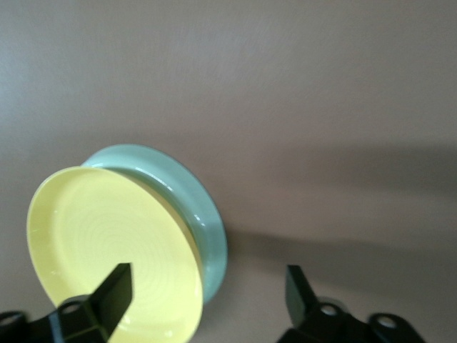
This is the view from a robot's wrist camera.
You're trying to reach the upturned green plate seen at (203, 214). Move left or right? Answer in a sentence.
Compared with the jaws, the upturned green plate seen at (203, 214) is off to the left.

You're trying to reach the yellow plate seen at (114, 251). Move left or right? Answer in a sentence.
Compared with the jaws, the yellow plate seen at (114, 251) is off to the left.

Report the distance the upturned green plate seen at (203, 214) lies ahead of the fingertips along the gripper's heading. (in cm) No need to be exact. Answer in a sentence.
Projected onto the approach axis, the distance from the fingertips to the upturned green plate seen at (203, 214) comes to 7 centimetres.

